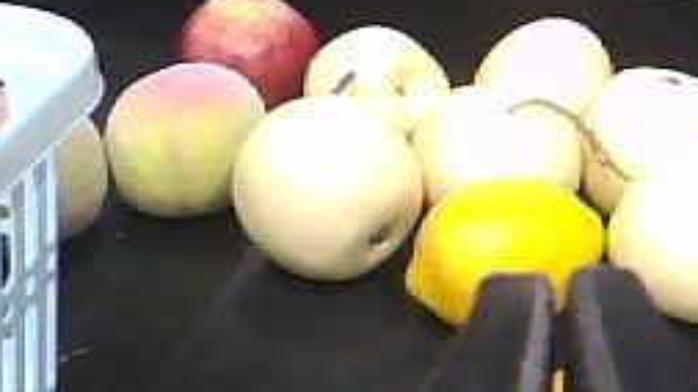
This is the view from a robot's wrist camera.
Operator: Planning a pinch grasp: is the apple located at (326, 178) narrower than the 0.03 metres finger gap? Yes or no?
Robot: No
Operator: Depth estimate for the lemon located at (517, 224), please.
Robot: About 0.586 metres
